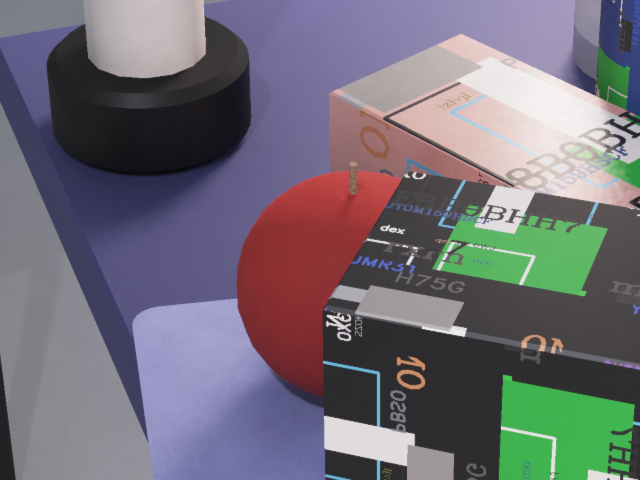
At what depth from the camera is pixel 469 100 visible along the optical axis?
67.0 centimetres

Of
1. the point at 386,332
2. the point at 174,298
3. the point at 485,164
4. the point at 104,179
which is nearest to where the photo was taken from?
the point at 386,332

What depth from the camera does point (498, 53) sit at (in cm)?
69.7

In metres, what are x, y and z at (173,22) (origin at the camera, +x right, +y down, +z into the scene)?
(-0.054, -0.080, 0.748)

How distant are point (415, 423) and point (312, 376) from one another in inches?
7.64

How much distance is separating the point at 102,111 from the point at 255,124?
7.3cm

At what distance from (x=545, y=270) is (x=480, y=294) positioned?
1.7 cm

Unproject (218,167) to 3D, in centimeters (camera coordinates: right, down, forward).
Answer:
(-3.8, -2.7, 77.0)

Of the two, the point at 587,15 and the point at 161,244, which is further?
the point at 587,15

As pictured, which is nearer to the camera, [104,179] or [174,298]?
[174,298]

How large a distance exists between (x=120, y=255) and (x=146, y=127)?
0.184 feet

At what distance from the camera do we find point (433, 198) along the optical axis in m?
0.452

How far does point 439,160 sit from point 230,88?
13.9 cm

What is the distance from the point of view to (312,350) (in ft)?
2.004

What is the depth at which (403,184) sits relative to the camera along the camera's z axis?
458mm

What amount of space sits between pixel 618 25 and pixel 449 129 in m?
0.065

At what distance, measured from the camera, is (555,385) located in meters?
0.408

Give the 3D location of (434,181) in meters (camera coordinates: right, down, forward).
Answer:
(0.026, -0.013, 0.459)

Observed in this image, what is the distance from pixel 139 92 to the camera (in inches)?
29.42

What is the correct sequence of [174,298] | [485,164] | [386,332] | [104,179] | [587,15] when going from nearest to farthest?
[386,332]
[485,164]
[174,298]
[104,179]
[587,15]

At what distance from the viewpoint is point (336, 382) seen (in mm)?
427

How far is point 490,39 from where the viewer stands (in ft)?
2.804
